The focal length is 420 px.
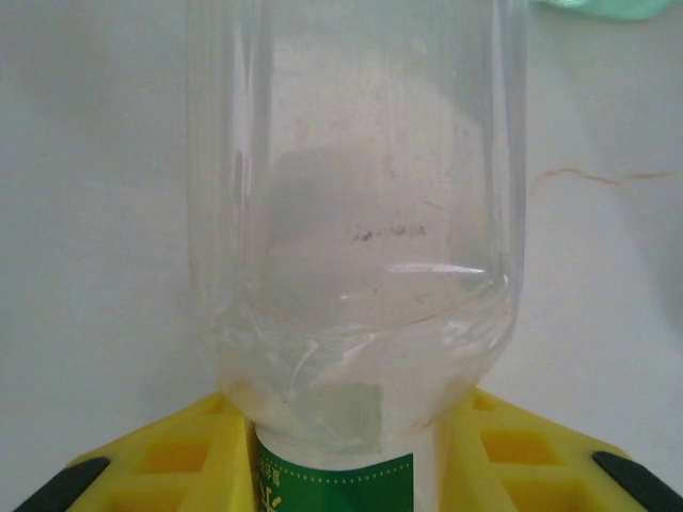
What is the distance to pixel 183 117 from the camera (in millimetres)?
139

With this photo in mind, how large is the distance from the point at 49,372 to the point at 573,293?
19.2cm

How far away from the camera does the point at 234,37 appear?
0.146 meters

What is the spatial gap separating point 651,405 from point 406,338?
4.74 inches

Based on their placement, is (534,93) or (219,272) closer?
(219,272)

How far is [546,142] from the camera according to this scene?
0.586 ft

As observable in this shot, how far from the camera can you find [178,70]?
0.139 meters

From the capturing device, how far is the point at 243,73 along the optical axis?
14.6cm

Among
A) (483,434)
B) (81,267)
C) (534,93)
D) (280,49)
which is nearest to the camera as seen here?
(483,434)

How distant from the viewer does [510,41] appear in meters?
0.177

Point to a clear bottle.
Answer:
(352, 213)

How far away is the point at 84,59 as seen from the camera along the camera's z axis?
0.132 m

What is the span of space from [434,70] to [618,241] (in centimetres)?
11.1

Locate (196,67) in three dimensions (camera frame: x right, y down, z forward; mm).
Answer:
(-49, -64, 142)

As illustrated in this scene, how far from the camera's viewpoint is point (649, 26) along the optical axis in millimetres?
202

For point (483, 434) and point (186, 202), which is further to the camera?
point (186, 202)

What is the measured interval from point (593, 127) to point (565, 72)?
28 mm

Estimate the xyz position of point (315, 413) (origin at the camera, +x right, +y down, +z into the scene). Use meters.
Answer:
(-0.004, 0.026, 0.070)
